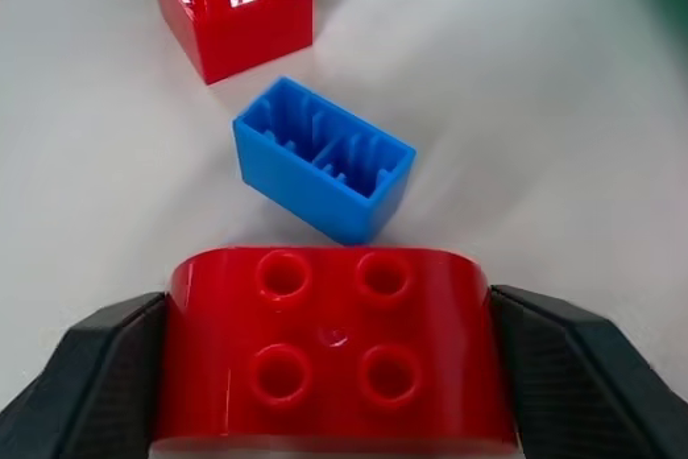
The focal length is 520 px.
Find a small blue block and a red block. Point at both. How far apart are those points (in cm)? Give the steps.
Small blue block: at (348, 191), depth ≈ 9.6 cm
Red block: at (302, 348), depth ≈ 7.9 cm
Difference across the image ≈ 2.7 cm
Depth difference = 9.6 - 7.9 = 1.7 cm
Total distance = √(difference across the image² + depth difference²) = √(2.7² + 1.7²) = 3.2 cm
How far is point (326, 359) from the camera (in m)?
0.08
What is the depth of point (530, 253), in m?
0.11
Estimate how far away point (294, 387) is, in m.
0.08
